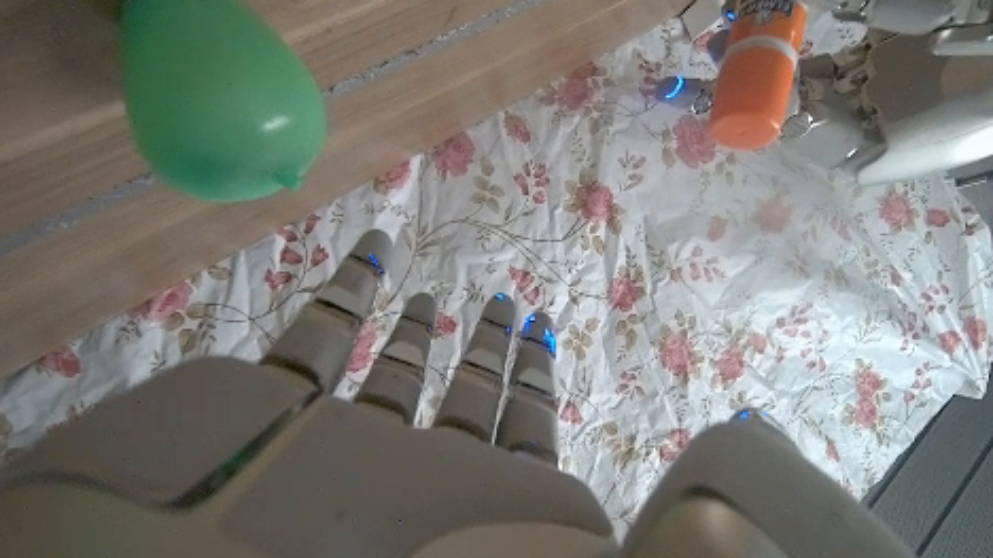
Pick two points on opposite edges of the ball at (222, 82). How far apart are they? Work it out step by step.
Actual size ≈ 6.5 cm
Edges: (145, 159), (273, 32)
Size in the image = √((273 − 145)² + (159 − 32)²) = 180 px
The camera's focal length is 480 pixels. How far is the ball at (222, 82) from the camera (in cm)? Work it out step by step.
Depth = focal length × actual size ÷ size in the image = 480 × 6.5 ÷ 180 = 17.3 cm
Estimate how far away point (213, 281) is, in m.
0.532
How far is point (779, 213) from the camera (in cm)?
76.9
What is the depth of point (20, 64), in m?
0.176
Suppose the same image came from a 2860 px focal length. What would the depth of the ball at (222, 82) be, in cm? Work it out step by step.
Depth = focal length × actual size ÷ size in the image = 2860 × 6.5 ÷ 180 = 103.3 cm
